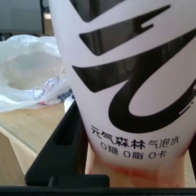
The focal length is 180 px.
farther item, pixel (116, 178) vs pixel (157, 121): pixel (116, 178)
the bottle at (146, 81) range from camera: 57 millimetres
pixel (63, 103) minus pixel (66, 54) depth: 387 millimetres
